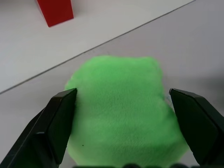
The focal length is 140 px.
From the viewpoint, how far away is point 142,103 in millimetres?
86

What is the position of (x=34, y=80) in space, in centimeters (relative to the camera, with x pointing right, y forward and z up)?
(-7.4, 13.0, 0.4)

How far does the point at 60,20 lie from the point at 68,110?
116mm

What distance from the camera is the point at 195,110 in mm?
73

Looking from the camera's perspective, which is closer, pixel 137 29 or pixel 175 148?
pixel 175 148

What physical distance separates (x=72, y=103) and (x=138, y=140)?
0.046 meters

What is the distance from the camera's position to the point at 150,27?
17.1cm

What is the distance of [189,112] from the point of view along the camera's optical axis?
3.10 inches

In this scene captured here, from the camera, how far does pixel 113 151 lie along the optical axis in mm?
77

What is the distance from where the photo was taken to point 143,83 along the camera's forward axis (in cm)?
9.4

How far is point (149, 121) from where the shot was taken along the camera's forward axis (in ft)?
0.267

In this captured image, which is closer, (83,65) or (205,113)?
(205,113)

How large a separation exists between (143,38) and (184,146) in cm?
12.3

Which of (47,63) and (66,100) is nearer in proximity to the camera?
(66,100)

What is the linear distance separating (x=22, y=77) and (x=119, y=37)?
0.360 feet

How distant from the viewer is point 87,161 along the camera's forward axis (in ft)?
0.269

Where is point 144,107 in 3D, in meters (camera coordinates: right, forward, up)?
(0.020, 0.085, -0.014)

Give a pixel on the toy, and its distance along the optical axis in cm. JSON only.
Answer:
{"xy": [120, 115], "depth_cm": 8.3}
